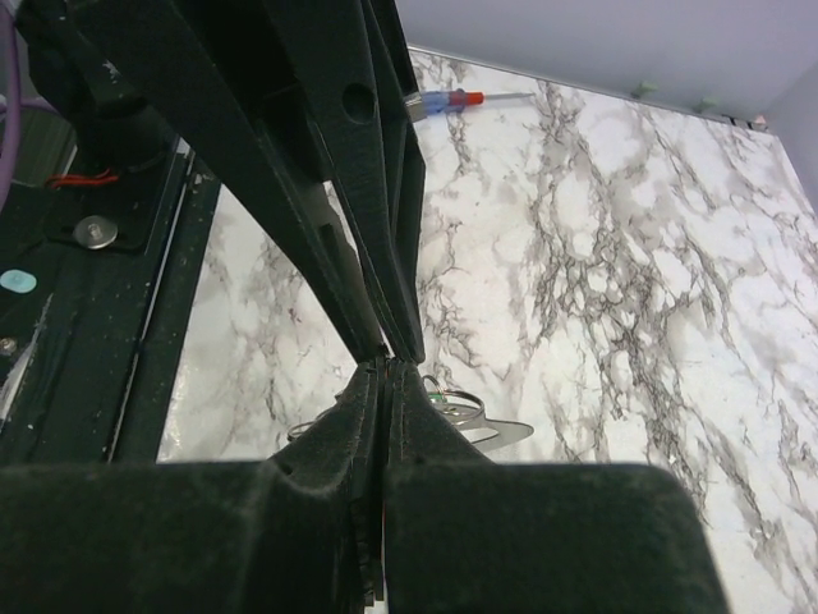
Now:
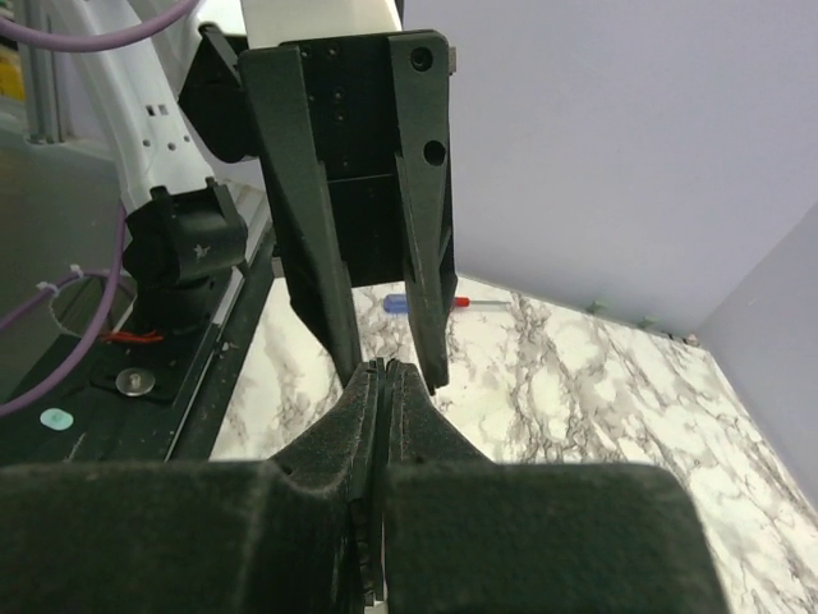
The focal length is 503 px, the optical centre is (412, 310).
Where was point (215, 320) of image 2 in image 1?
[179, 149]
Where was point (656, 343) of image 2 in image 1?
[713, 131]
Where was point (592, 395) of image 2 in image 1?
[627, 202]
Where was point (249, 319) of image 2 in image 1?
hidden
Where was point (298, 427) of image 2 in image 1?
[286, 267]
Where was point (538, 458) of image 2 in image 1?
[559, 279]
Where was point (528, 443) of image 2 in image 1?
[548, 263]
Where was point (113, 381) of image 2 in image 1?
[71, 234]
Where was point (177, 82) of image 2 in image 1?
out of view
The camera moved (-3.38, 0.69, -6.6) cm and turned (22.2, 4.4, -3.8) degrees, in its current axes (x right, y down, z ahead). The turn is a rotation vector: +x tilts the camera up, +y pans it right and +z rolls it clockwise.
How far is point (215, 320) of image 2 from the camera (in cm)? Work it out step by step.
Match in image 1: (179, 149)
Lens distortion: small
Without the rotation = (179, 149) rotated by (-22.2, -4.4, 3.8) degrees = (148, 331)
Shift in x = 148 - 215 = -67 px
Pixels from centre = 148 - 412 = -264 px
Depth = (focal length * move right - pixels from centre * move ahead) / shift = (503 * (-3.38) - (-264) * (-6.6)) / (-67) = (-1700.14 - 1742.4) / (-67) = -3442.54 / (-67) = 51.4 cm
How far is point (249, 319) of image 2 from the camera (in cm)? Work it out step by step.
Match in image 1: hidden, so can't triangulate
Depth ~ 53.9 cm
